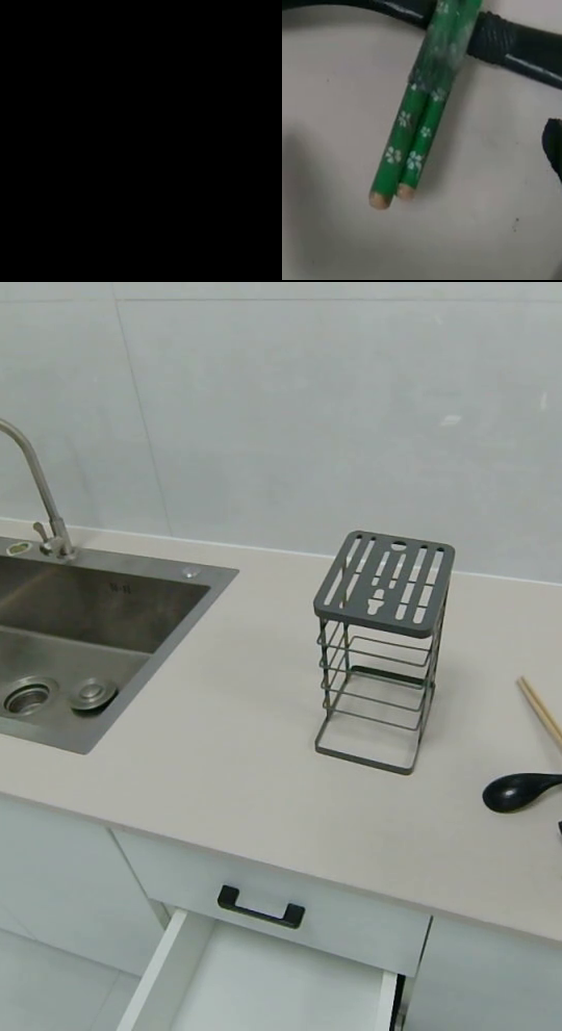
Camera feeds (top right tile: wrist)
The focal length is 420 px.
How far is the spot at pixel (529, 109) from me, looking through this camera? 16.1 cm.
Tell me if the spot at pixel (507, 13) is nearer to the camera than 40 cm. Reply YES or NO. YES.
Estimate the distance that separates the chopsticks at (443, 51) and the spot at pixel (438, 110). 2.0 cm.
